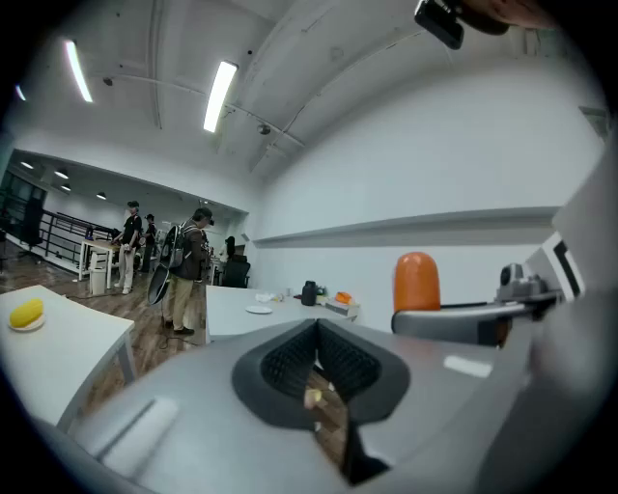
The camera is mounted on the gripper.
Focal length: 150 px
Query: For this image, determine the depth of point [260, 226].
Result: It's about 2.69 m away.
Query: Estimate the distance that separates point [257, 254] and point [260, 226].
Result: Roughly 0.58 m in a straight line.
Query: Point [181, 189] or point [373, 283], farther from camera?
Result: It would be point [181, 189].
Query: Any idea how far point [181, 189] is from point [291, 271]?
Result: Approximately 2.60 m.
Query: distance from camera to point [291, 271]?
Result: I'd estimate 1.87 m.
